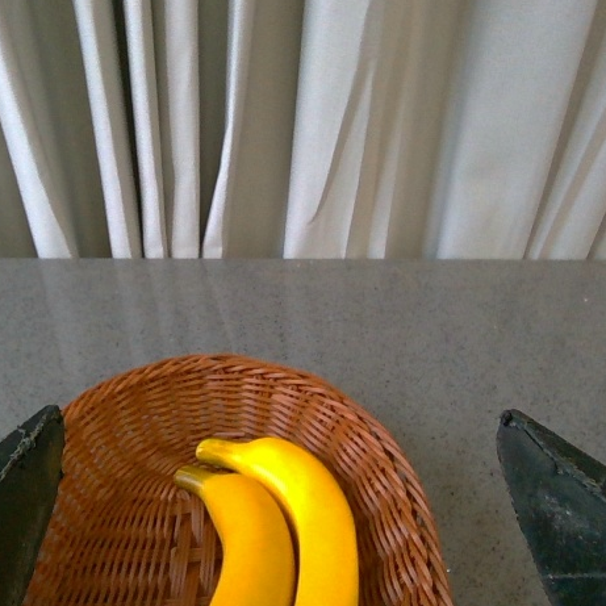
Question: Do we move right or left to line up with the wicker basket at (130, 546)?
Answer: left

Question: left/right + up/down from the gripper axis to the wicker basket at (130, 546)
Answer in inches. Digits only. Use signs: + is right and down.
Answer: [-2.9, 8.5]

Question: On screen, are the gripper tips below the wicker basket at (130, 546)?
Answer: no

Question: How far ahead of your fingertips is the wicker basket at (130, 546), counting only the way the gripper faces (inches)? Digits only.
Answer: 4.9

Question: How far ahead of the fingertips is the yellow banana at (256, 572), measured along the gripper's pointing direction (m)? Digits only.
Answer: 0.082

